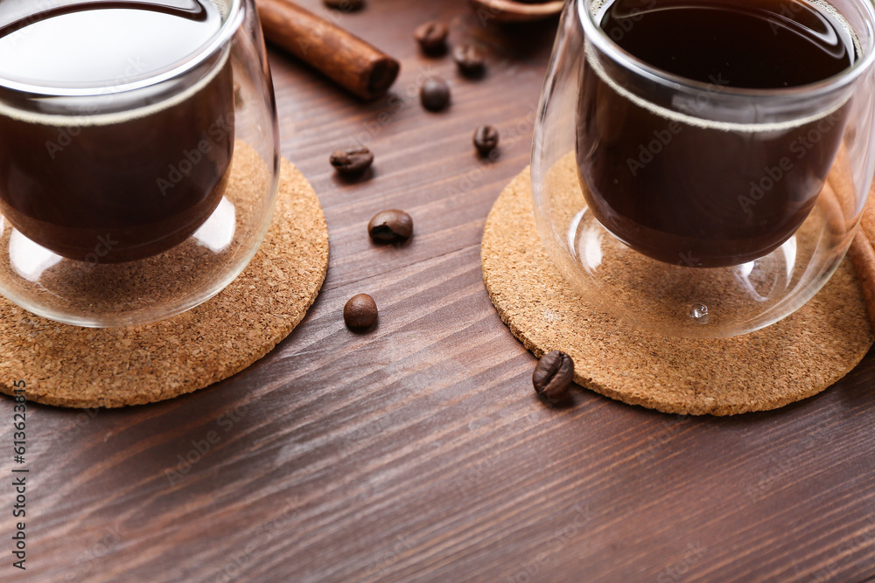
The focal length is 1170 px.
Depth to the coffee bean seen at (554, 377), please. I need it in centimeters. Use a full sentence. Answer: The range from the camera to the coffee bean seen at (554, 377) is 25.9 cm.
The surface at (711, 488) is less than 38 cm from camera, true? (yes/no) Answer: Yes
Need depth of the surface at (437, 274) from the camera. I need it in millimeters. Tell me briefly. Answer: The surface at (437, 274) is at a depth of 287 mm.
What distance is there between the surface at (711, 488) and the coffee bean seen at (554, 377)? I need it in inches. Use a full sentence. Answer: The 3D distance between the surface at (711, 488) and the coffee bean seen at (554, 377) comes to 1.6 in.
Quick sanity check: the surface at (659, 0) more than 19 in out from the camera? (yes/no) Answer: No
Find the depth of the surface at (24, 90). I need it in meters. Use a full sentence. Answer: In this image, the depth of the surface at (24, 90) is roughly 0.227 m.
